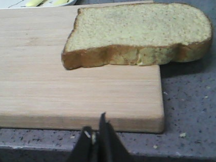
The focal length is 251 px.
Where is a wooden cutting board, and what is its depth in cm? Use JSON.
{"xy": [23, 76], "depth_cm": 23.7}
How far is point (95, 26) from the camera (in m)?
0.270
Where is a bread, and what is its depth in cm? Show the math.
Position in the image: (135, 30)
Edge pixels: (68, 38), (212, 30)
Size in pixels = √((212 − 68)² + (38 − 30)²) = 144 px
Physical size ≈ 13.8 cm
Depth = focal length × physical size ÷ size in pixels = 251 × 13.8 ÷ 144 = 24.1 cm
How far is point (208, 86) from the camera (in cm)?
22.1
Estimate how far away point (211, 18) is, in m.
0.336
